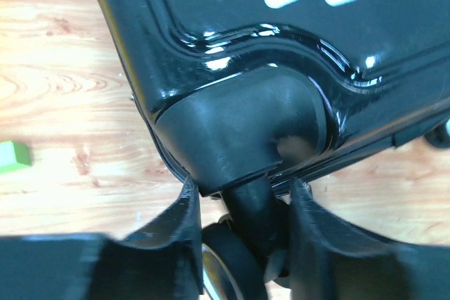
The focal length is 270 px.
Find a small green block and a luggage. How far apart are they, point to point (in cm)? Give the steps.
Small green block: at (4, 157), depth ≈ 28.3 cm
Luggage: at (247, 75), depth ≈ 12.0 cm
Difference in the image plane ≈ 26.6 cm
Depth difference = 28.3 - 12.0 = 16.3 cm
Total distance = sqrt(difference in the image plane^2 + depth difference^2) = sqrt(26.6^2 + 16.3^2) = 31.2 cm
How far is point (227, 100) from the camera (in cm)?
11.7
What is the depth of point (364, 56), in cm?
13.1
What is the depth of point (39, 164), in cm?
30.9
